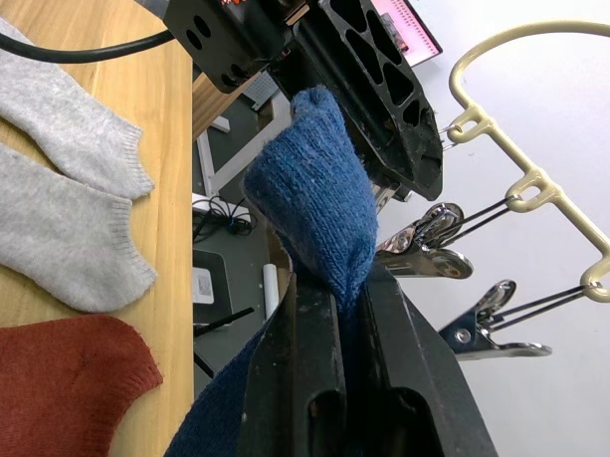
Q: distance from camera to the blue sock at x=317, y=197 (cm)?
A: approximately 7.4 cm
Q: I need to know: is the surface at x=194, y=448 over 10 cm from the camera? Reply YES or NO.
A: NO
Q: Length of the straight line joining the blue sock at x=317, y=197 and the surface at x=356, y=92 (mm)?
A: approximately 67 mm
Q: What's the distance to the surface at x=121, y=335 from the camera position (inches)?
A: approximately 9.7 in
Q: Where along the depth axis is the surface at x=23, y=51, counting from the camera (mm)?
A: approximately 190 mm
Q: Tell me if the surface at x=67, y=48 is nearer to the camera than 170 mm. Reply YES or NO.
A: NO
